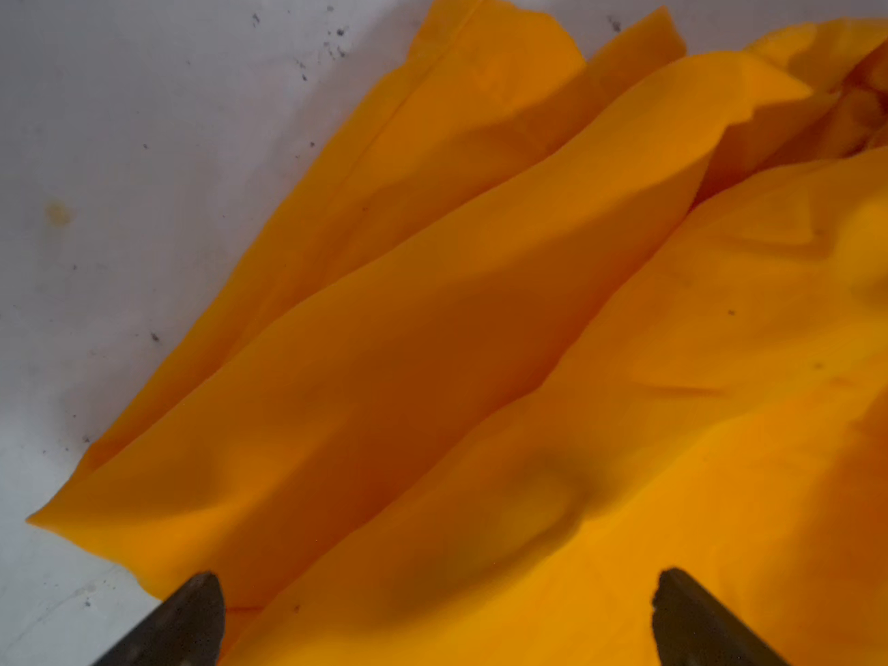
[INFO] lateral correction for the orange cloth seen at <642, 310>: Right
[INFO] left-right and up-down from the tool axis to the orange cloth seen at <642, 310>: Right 0.040 metres, up 0.052 metres
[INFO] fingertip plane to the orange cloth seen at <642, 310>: 0.022 metres
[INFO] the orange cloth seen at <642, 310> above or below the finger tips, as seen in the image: Above
